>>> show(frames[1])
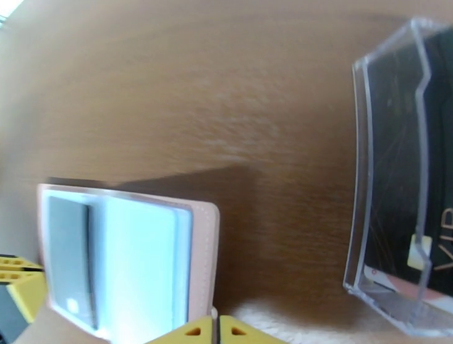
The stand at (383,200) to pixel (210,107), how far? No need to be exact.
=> ~0.09 m
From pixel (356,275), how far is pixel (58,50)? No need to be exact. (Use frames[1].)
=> ~0.28 m
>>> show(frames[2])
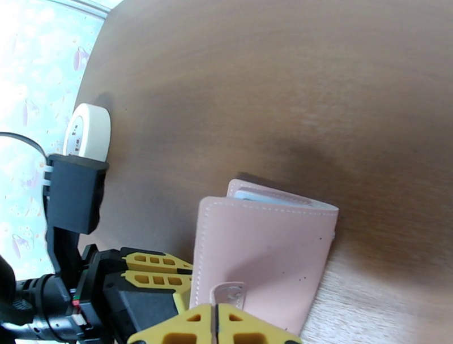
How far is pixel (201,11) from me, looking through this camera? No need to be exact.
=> ~0.21 m
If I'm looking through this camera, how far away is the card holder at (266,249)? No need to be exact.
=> ~0.11 m
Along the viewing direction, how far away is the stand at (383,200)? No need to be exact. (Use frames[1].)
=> ~0.09 m
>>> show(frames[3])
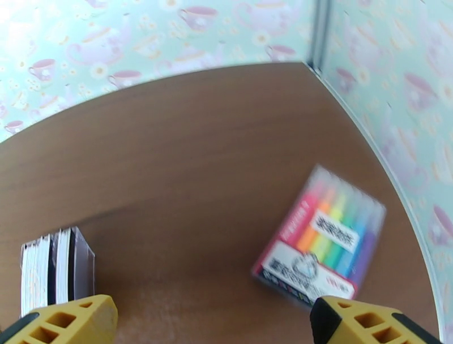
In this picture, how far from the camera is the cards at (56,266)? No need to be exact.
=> ~0.14 m
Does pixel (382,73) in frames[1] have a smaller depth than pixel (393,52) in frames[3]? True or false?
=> true
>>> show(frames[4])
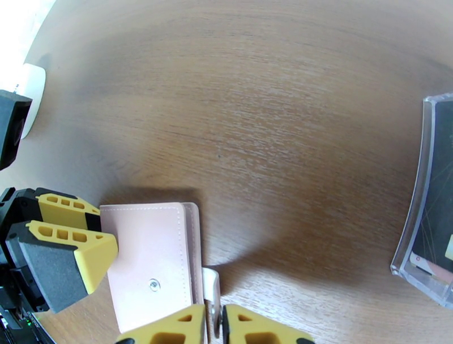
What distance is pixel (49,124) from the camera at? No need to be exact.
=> ~0.22 m
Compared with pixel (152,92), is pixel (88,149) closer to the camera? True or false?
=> false
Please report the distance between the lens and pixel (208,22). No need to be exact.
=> ~0.14 m
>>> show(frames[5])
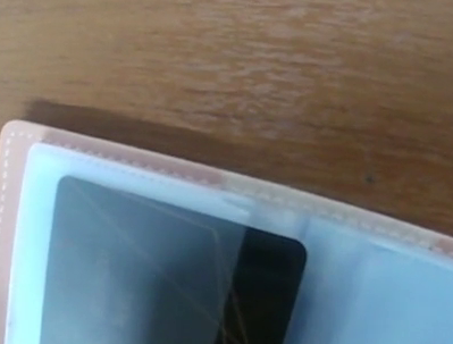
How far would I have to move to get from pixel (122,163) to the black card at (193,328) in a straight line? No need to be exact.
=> ~0.04 m
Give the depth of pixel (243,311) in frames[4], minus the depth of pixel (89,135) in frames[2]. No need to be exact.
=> -0.18 m
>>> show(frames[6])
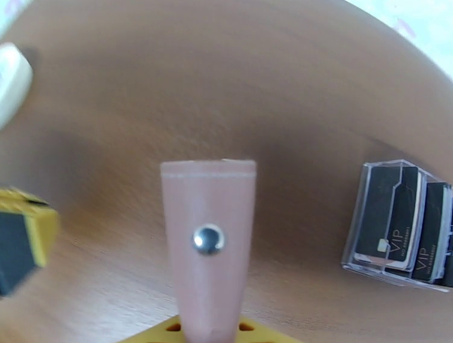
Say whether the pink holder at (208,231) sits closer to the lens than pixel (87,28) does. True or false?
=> true
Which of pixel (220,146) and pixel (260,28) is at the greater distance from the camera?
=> pixel (260,28)
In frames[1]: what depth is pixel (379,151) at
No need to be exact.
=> ~0.09 m
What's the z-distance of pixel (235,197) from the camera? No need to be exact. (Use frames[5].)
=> ~0.10 m
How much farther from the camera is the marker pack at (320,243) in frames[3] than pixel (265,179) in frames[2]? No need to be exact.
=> 0.03 m
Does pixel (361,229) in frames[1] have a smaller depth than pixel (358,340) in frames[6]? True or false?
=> true
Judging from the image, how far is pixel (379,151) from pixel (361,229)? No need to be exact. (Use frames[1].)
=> ~0.03 m
